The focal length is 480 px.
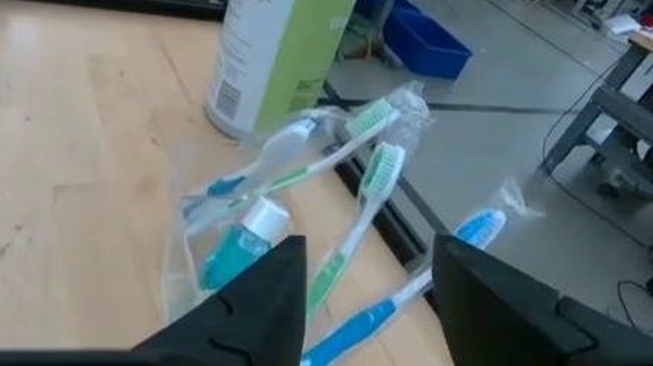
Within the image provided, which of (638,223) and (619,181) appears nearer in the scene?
(638,223)

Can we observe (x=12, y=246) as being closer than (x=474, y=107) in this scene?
Yes

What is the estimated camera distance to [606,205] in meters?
2.548

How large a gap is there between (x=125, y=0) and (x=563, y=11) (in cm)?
586.2

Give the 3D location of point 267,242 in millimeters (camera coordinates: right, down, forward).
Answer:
(-35, 35, 287)

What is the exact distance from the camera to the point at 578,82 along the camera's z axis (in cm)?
402.0

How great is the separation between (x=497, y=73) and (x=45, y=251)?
12.229 ft

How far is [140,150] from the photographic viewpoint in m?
0.410

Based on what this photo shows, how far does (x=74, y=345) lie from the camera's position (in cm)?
27.1

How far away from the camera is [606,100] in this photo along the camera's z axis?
2325mm

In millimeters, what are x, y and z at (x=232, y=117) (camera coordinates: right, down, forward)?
(-89, -62, 451)

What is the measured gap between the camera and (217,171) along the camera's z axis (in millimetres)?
425

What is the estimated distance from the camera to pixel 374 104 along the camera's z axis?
277 mm

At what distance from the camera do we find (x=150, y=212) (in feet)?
1.195

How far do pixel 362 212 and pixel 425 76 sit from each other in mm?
2983

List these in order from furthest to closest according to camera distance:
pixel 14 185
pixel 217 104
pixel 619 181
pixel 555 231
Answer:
pixel 619 181 → pixel 555 231 → pixel 217 104 → pixel 14 185

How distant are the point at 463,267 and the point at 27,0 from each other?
61.2 centimetres

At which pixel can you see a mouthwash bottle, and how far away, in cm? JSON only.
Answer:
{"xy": [235, 254], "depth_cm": 28.4}
